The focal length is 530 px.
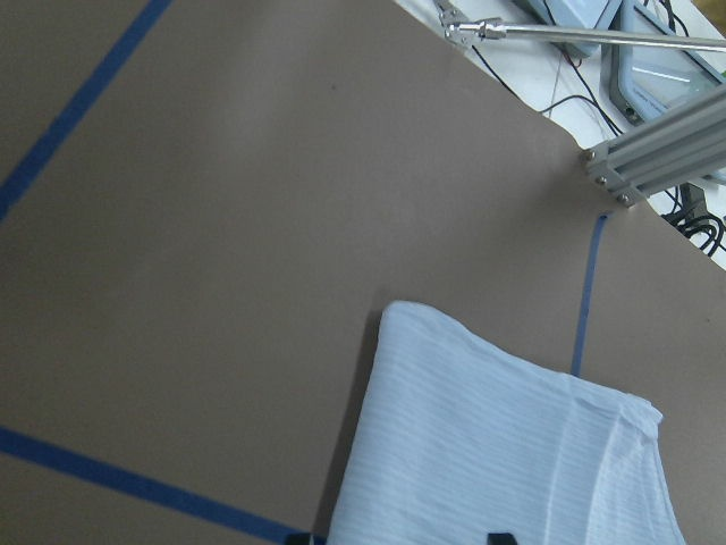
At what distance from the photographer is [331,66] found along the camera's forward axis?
378 millimetres

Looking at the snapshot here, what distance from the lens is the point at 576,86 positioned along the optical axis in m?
0.728

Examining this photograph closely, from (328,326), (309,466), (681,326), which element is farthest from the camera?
(681,326)

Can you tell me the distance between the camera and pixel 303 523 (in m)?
0.287

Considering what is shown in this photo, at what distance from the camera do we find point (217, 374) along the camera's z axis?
0.284 meters

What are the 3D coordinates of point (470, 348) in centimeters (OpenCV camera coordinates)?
(7.6, 5.2, 37.7)

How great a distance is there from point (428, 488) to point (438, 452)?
2.3 cm

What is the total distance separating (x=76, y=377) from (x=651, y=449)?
0.446m

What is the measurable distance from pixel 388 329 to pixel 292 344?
2.68 inches

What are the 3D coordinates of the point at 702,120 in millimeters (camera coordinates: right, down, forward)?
(263, -120, 407)

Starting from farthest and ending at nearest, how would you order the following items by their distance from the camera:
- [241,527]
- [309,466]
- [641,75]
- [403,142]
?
1. [641,75]
2. [403,142]
3. [309,466]
4. [241,527]

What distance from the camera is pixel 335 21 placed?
0.390 meters

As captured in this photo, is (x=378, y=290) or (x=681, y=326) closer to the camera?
(x=378, y=290)

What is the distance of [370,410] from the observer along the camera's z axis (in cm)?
32.3

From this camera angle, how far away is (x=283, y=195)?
33.2 centimetres

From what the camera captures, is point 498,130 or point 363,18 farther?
point 498,130

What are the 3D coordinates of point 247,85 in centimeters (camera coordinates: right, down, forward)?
(-7.4, -12.2, 33.8)

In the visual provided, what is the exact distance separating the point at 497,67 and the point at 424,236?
0.368 m

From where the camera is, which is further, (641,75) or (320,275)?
(641,75)

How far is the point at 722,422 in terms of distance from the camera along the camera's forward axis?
1.713ft

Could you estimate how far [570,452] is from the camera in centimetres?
40.1

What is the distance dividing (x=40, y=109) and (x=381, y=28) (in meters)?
0.253

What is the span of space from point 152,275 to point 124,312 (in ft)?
0.080
